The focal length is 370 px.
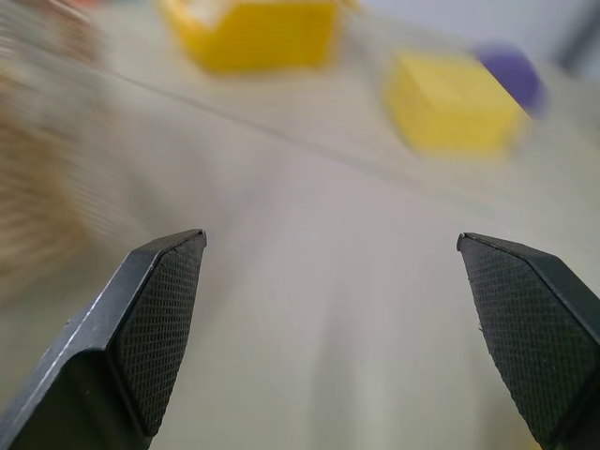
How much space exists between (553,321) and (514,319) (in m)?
0.01

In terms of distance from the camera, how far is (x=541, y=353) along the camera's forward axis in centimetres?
6.7

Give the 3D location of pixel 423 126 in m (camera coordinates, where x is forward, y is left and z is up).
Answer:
(0.338, -0.117, 0.090)

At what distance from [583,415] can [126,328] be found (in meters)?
0.08

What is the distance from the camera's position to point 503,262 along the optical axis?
81 millimetres

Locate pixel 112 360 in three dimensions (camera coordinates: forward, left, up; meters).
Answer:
(0.056, 0.028, -0.021)

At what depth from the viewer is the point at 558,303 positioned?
6.3 centimetres

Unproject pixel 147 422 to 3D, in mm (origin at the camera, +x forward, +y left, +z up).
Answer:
(65, 26, -35)

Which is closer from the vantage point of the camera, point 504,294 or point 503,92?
point 504,294

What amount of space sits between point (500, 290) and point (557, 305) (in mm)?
19

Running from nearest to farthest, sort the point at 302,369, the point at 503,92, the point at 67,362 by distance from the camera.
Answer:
the point at 67,362 < the point at 302,369 < the point at 503,92

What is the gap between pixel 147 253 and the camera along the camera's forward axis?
0.241 feet

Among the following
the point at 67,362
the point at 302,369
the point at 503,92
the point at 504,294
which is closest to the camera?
the point at 67,362

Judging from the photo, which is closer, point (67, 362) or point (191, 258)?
point (67, 362)

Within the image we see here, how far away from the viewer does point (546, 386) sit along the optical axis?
0.215 feet

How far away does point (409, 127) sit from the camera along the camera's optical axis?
341 millimetres

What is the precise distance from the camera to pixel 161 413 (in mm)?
71

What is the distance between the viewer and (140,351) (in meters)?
0.06

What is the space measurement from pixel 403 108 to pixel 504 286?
0.30m

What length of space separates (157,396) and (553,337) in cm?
7.2

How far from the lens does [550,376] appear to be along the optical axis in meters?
0.06

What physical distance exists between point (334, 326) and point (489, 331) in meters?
0.13
